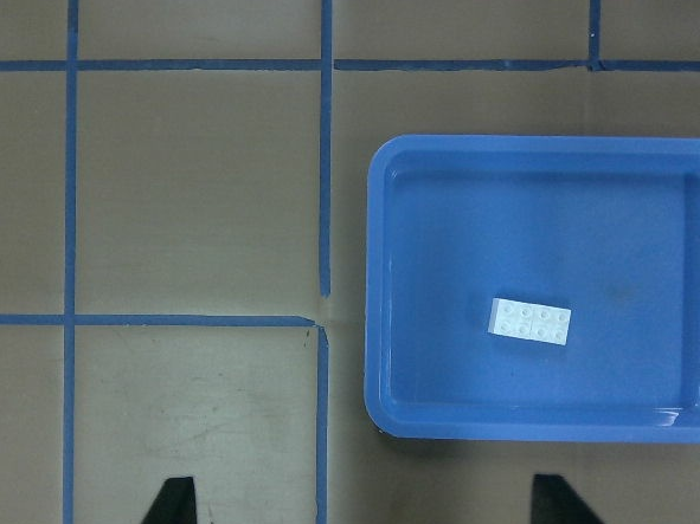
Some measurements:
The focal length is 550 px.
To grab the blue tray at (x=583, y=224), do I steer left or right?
right
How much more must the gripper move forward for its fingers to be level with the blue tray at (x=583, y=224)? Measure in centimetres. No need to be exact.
36
